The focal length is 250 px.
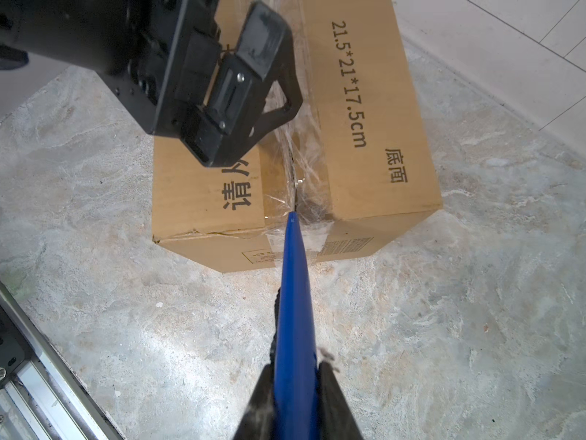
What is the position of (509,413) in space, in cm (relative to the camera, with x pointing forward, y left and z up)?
(29.3, -27.0, -22.5)

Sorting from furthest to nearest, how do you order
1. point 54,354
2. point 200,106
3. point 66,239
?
point 66,239
point 54,354
point 200,106

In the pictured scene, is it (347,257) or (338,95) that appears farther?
(347,257)

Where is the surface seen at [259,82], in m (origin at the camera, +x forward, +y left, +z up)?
(0.113, 0.015, 0.056)

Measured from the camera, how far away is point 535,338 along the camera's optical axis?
1.048ft

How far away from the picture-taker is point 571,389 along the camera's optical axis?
30.2 cm

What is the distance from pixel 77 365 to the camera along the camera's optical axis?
309 mm

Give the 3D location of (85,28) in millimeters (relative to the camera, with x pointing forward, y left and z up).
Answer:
(95, 76, 65)

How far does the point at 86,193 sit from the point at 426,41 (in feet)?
2.048

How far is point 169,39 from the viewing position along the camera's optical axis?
0.102 meters

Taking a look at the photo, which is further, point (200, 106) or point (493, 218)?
point (493, 218)

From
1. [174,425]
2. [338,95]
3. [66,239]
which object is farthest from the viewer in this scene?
[66,239]

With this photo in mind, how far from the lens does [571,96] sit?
0.386 meters

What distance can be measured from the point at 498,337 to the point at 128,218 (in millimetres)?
543

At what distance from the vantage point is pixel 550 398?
0.980 feet

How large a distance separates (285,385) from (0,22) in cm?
13.9

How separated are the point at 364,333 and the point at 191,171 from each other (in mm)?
280

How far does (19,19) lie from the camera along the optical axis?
3.28 inches

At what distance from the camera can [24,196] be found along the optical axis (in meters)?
0.380

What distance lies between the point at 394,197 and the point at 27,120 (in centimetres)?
58.7

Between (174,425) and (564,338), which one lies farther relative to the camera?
(564,338)

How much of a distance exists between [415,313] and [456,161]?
0.234 meters

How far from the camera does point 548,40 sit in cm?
36.8
